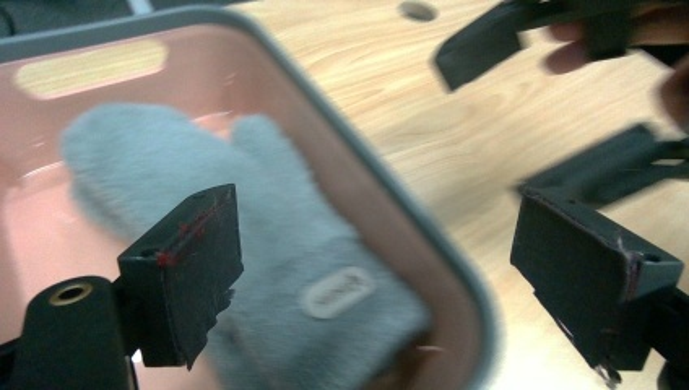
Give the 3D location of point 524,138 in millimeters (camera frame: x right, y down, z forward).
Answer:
(173, -54, 339)

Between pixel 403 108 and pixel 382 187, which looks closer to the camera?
pixel 382 187

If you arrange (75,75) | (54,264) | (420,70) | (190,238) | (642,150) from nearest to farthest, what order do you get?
(190,238) → (642,150) → (54,264) → (75,75) → (420,70)

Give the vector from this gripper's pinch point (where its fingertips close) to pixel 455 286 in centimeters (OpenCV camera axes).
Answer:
(4.0, 3.3, 4.3)

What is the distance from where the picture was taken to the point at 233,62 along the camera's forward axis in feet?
0.861

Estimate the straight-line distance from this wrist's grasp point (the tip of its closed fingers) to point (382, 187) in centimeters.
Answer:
7.0

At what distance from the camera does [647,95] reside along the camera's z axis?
1.362ft

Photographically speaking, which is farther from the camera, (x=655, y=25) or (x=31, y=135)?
(x=31, y=135)

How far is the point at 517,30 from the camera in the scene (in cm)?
15.6

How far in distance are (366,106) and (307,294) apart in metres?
0.221

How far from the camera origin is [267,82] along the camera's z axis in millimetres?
245

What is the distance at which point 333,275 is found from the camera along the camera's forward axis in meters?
0.166

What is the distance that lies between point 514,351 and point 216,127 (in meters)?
0.271

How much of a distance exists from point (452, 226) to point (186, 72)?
0.754 feet

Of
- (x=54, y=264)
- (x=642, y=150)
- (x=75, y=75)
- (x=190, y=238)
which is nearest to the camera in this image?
(x=190, y=238)

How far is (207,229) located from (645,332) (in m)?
0.088

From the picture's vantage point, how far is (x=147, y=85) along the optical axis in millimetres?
247

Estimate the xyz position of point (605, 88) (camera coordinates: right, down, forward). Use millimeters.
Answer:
(306, -126, 411)

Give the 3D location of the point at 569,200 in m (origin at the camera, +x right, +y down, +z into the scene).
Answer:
(0.054, 0.001, 0.084)

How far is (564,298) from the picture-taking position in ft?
0.249

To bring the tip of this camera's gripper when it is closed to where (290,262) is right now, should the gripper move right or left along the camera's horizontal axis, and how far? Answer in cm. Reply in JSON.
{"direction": "left", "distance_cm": 3.5}

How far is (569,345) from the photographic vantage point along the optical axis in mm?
229

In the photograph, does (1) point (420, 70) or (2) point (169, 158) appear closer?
(2) point (169, 158)

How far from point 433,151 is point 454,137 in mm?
32

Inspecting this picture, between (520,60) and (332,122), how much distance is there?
327 mm

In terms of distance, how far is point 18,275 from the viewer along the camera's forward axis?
0.659 feet

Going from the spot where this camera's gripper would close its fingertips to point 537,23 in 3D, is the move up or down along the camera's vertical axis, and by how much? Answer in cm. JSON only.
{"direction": "up", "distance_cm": 8.0}
